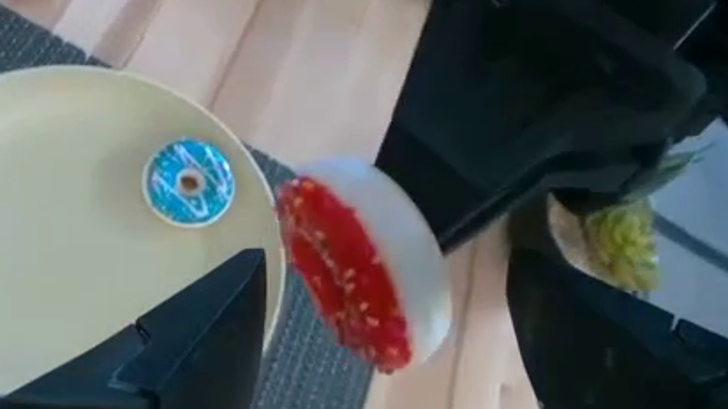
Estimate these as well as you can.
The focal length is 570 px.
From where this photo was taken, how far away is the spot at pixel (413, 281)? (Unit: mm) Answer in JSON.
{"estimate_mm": 118}
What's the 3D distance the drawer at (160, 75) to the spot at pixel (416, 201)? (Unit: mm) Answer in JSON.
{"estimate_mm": null}
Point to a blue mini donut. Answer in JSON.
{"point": [191, 182]}
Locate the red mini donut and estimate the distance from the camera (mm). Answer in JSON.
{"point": [346, 288], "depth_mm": 123}
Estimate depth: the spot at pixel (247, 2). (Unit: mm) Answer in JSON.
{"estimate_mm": 384}
